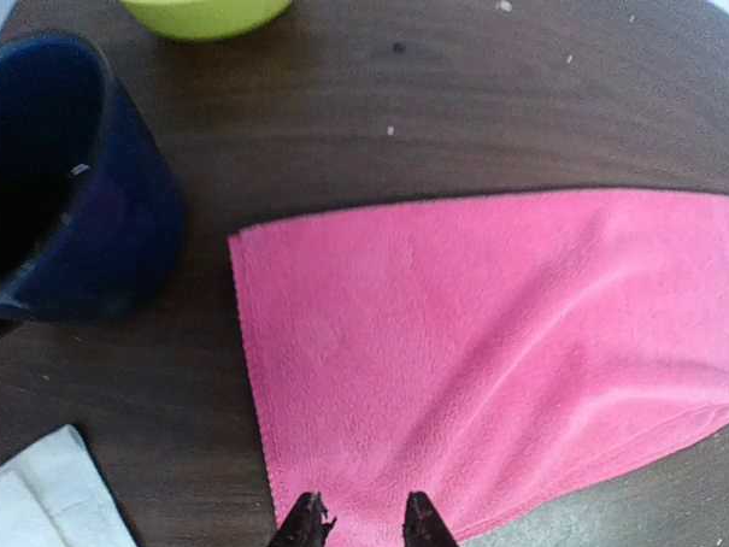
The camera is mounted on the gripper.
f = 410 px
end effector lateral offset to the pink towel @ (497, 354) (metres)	right 0.058
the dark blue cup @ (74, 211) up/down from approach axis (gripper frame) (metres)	up 0.074
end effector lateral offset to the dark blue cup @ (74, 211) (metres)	left 0.066
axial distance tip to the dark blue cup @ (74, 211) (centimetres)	1.4
